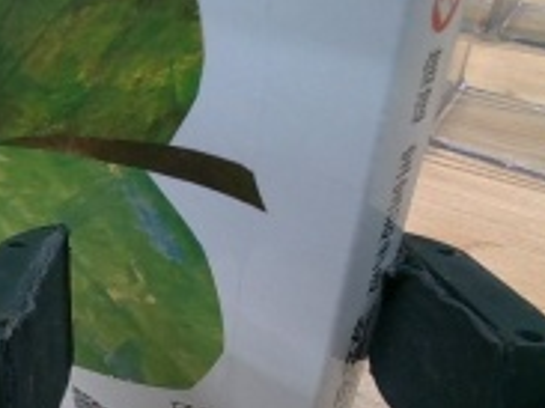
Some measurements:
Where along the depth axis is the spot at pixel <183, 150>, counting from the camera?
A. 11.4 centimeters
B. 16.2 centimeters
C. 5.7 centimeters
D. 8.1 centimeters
D
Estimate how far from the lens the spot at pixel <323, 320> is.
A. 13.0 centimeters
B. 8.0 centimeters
B
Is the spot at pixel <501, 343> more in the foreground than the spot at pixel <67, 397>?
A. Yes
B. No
A
